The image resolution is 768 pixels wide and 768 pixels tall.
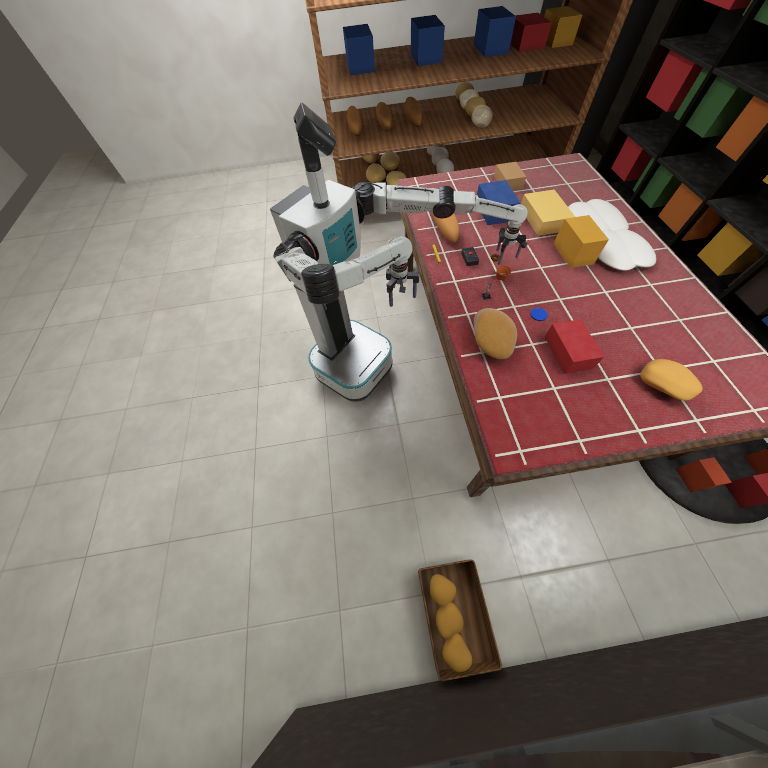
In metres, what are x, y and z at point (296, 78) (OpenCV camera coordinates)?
(-0.950, -3.318, 3.454)

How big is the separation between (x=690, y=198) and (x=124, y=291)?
4.78 m

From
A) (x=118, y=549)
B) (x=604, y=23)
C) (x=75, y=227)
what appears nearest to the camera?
(x=118, y=549)

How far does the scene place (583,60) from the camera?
2.43 metres

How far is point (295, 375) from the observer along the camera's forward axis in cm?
247.6

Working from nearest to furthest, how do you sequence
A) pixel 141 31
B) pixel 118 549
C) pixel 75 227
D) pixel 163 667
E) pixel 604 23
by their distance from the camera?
1. pixel 163 667
2. pixel 118 549
3. pixel 604 23
4. pixel 141 31
5. pixel 75 227

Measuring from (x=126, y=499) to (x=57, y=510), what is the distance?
44.4 cm

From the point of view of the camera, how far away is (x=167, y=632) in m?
1.71

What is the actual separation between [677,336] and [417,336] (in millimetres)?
1569

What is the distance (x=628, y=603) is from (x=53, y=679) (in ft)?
9.84

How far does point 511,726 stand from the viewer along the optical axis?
1.04 metres

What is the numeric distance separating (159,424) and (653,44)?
5.49 meters

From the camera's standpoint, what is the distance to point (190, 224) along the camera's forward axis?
354.9 cm

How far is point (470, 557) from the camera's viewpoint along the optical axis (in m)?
1.80

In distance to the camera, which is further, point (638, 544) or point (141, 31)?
point (141, 31)

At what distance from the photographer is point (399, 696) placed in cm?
144.0

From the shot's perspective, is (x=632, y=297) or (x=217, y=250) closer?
(x=632, y=297)

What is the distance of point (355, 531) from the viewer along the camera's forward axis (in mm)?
1902

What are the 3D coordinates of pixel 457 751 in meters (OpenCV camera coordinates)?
(0.221, 1.105, 0.957)

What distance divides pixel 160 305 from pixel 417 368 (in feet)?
8.05

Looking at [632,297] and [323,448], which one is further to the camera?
[323,448]

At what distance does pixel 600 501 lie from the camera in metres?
1.91

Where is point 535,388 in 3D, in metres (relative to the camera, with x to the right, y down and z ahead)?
(0.685, 0.020, 1.439)
